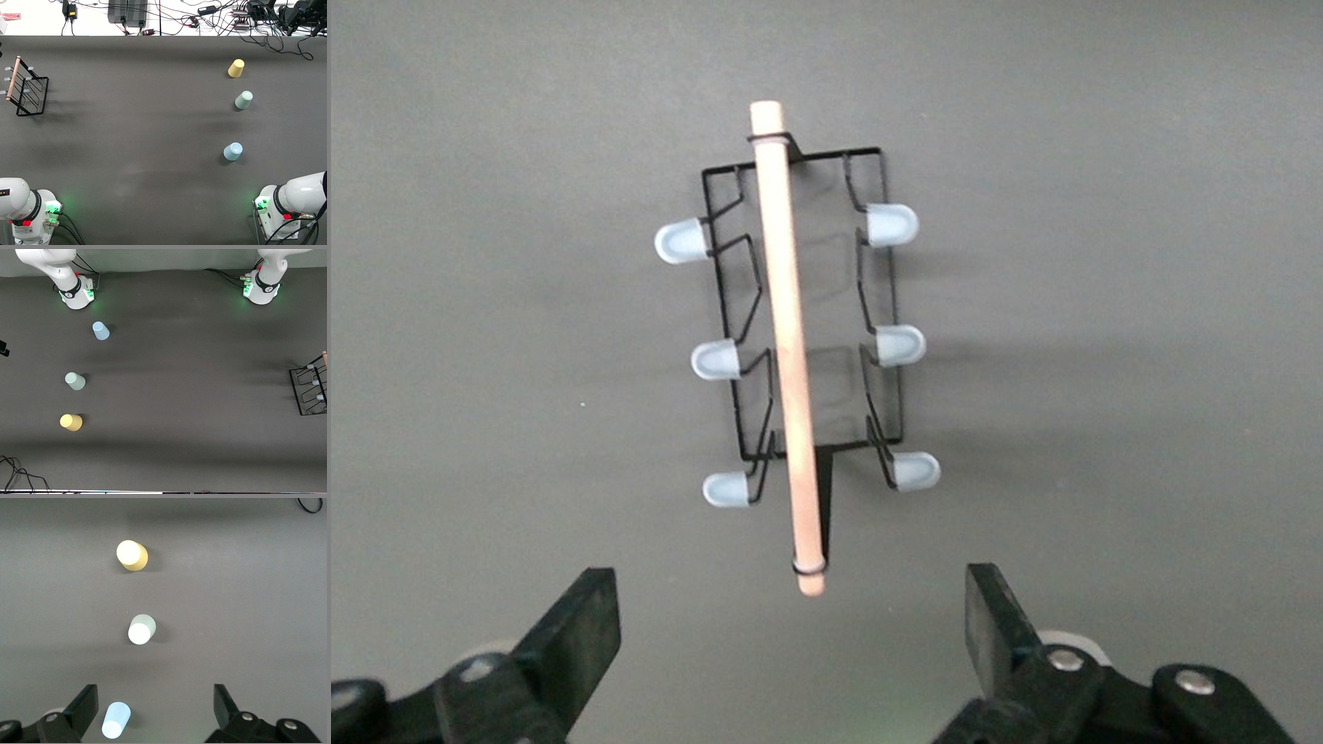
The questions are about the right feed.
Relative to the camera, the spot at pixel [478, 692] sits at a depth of 99 mm.
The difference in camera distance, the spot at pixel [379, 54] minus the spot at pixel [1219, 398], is -65 mm.
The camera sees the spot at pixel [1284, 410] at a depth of 484 mm.
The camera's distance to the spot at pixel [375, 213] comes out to 443 mm.
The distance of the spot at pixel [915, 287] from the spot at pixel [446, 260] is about 358 mm.
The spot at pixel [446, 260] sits 453 mm from the camera.
